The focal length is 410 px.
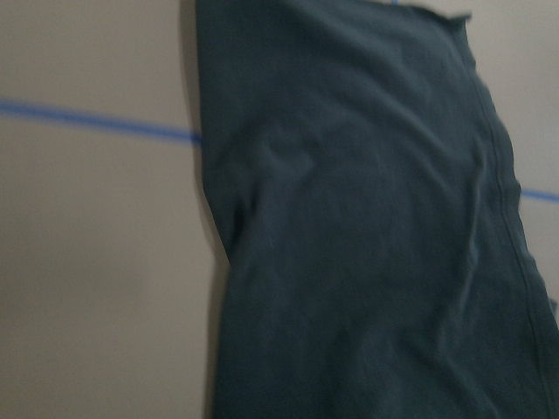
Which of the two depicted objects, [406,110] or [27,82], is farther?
[406,110]

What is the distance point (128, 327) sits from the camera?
0.277 metres

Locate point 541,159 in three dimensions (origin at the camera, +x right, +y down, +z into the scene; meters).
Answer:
(0.329, -0.066, 0.509)

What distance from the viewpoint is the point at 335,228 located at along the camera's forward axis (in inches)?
13.93

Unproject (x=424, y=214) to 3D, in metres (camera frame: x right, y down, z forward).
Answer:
(0.141, 0.002, 0.398)

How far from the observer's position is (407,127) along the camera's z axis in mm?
421

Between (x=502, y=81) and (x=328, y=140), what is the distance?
31.2 centimetres

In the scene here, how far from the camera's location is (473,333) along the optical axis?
0.374m

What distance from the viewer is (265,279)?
317 mm

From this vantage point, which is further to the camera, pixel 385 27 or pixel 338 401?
pixel 385 27

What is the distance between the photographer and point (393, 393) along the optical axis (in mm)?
323

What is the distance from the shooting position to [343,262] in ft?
1.136

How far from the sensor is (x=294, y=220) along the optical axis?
13.51 inches

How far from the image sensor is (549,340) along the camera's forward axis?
0.401m

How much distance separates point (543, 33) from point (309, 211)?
1.779 feet

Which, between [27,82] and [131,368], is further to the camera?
[27,82]

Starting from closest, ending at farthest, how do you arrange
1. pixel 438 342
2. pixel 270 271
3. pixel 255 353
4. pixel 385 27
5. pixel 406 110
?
pixel 255 353, pixel 270 271, pixel 438 342, pixel 406 110, pixel 385 27

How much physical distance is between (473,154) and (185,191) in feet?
1.060

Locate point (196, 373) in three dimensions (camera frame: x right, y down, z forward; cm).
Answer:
(-5.8, 11.2, 28.2)

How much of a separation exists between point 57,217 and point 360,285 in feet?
0.786

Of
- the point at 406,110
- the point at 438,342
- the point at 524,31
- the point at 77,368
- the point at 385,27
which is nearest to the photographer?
the point at 77,368

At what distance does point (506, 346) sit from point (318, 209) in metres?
0.224

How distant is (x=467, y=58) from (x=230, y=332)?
451 mm
